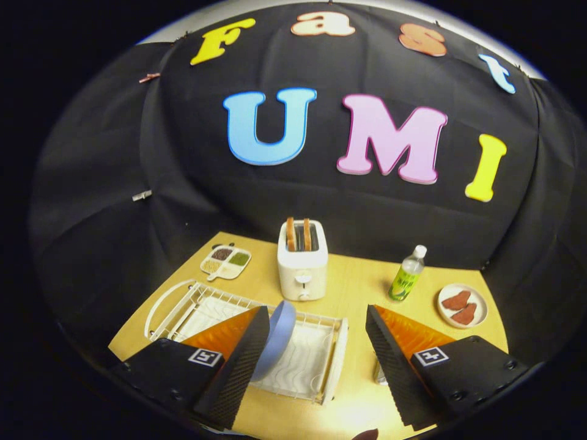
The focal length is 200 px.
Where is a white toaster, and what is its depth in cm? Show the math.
Position in the image: (301, 263)
Endpoints: (277, 260), (327, 260)
Size in pixels = 327 - 277 = 50 px
True size ≈ 11.0 cm
Distance = focal length · true size / size in pixels = 200 · 11.0 / 50 = 44.0 cm
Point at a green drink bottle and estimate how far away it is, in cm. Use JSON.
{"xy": [413, 264], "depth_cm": 44.5}
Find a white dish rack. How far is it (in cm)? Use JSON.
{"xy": [309, 373], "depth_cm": 30.0}
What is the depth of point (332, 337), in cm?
38.6
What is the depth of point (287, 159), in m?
0.62
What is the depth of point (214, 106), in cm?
52.5
